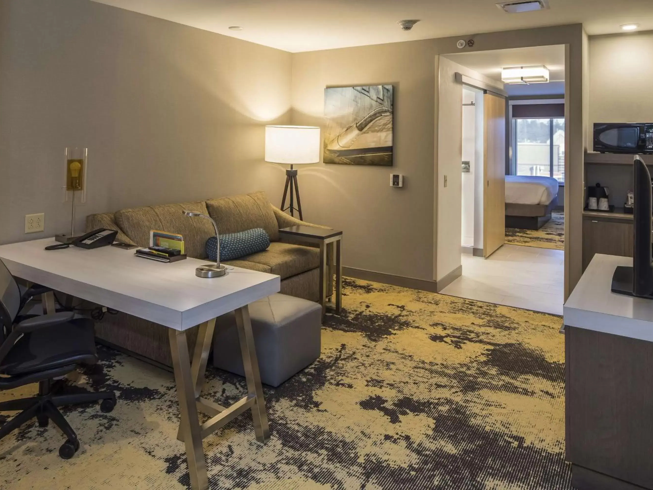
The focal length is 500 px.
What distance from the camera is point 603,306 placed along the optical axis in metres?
1.90

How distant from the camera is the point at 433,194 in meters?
4.68

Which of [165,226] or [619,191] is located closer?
[165,226]

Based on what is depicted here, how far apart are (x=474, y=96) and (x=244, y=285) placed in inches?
196

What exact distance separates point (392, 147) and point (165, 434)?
11.1 feet

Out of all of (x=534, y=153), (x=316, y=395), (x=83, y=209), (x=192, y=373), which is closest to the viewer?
(x=192, y=373)

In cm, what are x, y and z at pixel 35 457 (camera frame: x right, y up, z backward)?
(-128, -94, -221)

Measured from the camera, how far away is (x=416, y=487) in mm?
2031

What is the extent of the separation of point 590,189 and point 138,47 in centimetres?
392

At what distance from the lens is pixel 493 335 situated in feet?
12.1

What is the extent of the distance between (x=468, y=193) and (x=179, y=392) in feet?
17.0

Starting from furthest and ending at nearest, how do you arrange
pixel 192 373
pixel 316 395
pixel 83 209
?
pixel 83 209, pixel 316 395, pixel 192 373

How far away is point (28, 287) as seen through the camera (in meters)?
3.16

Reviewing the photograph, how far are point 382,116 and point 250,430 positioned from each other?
10.9 feet

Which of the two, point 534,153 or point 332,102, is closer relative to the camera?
point 332,102

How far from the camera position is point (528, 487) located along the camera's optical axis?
2023 millimetres

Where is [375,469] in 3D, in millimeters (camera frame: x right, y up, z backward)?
(210, -962, -2143)

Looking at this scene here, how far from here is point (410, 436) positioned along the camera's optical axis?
2.39 metres

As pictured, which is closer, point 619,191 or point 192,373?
point 192,373

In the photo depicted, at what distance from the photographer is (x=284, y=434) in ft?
7.87

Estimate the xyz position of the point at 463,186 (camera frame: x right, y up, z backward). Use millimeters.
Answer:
(1781, 766, -6487)

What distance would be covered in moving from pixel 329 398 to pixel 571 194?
8.67 ft

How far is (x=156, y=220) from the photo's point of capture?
368 centimetres
